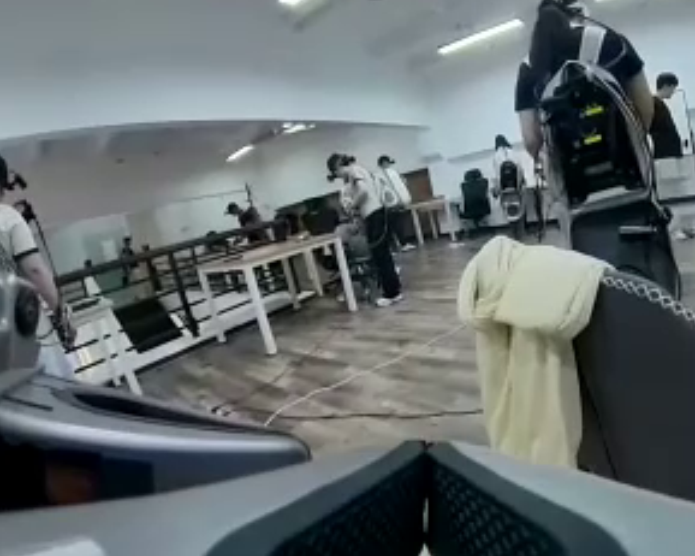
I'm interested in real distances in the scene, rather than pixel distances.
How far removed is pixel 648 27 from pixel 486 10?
2.21 m

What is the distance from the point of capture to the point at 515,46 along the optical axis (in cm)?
423.0

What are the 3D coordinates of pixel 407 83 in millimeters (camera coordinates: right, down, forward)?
(865, -3139, 5373)

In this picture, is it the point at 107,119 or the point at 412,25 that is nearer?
the point at 107,119

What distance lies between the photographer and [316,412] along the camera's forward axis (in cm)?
174.4

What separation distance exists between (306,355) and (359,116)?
3683 mm

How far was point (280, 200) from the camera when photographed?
577.1cm

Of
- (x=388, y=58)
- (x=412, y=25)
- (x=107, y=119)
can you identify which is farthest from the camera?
(x=388, y=58)

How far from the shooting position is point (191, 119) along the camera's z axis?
353.4 centimetres

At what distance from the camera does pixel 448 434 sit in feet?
4.24

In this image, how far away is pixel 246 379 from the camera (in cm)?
237.1

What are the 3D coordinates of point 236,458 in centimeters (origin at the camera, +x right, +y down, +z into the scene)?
(-3.6, 5.5, 10.9)

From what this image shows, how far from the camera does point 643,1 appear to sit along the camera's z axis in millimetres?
2988

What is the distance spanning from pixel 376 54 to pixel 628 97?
198.97 inches

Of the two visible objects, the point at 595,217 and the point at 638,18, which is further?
the point at 638,18

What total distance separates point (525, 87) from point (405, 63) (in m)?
5.10

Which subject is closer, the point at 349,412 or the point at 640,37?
the point at 349,412

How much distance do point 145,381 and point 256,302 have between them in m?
1.17

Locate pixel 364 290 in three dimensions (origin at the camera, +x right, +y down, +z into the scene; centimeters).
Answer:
(17.1, 12.7, 384.4)

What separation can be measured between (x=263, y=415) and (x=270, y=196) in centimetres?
448.2

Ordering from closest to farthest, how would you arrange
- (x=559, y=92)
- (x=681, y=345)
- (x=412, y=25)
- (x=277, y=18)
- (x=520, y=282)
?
(x=681, y=345) < (x=520, y=282) < (x=559, y=92) < (x=277, y=18) < (x=412, y=25)

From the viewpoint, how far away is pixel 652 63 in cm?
320.5

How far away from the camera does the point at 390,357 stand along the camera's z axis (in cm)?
213.8
